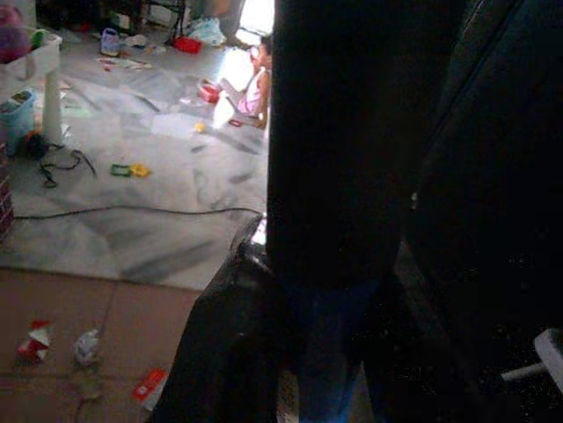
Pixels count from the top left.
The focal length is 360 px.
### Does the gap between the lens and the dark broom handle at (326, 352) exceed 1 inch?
yep

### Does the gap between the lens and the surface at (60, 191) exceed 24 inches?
yep

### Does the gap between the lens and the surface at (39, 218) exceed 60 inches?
nope

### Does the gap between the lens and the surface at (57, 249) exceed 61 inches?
nope

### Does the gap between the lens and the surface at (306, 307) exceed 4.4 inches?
nope

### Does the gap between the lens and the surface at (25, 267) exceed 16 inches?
yep

